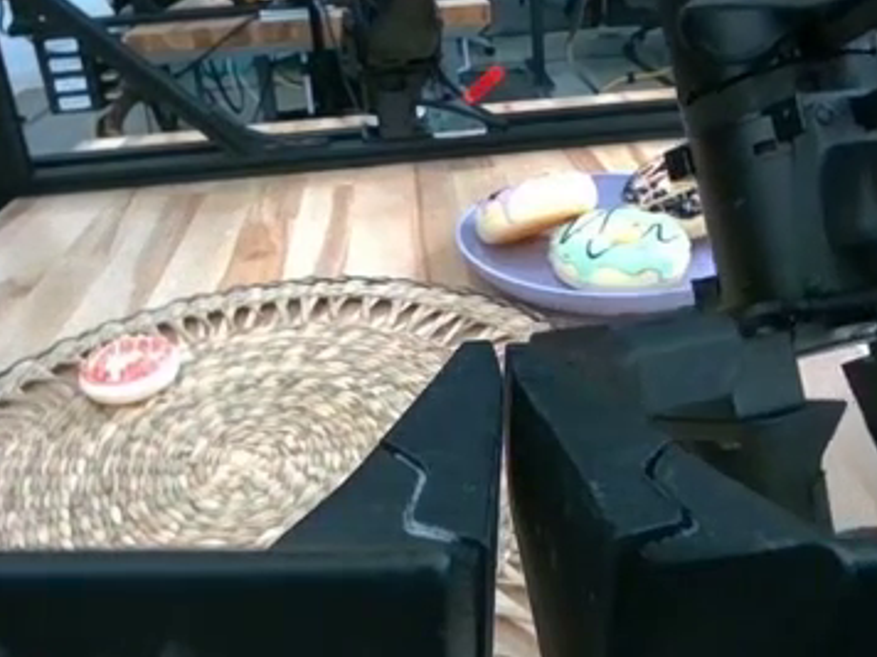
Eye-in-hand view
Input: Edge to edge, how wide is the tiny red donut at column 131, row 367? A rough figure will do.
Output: 2in
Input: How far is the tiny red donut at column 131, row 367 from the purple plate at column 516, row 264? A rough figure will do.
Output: 9in
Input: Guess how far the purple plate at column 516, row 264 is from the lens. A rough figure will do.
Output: 20in
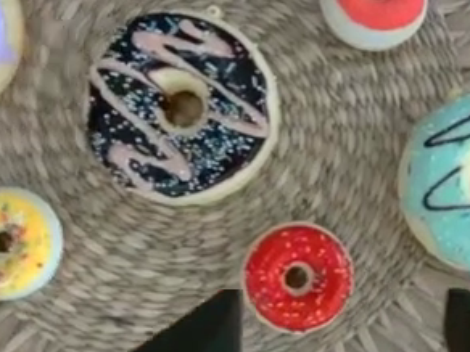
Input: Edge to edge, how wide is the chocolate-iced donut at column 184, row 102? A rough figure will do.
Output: 3in
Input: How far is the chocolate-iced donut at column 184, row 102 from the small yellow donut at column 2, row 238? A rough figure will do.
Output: 4in
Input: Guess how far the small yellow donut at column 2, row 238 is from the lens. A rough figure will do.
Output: 9in
